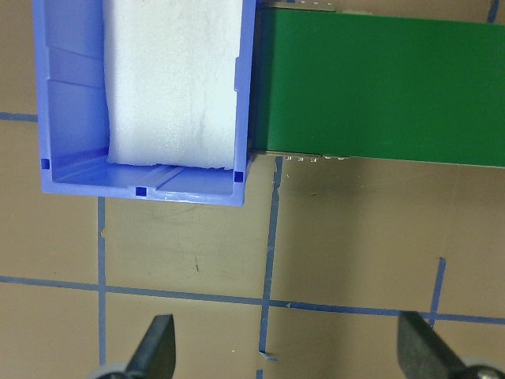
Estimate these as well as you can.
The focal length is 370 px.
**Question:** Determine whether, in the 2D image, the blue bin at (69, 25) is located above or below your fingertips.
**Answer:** above

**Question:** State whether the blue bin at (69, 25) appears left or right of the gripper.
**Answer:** left

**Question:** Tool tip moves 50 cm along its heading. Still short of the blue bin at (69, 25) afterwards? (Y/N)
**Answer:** N

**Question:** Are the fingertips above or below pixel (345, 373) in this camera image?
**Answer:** above

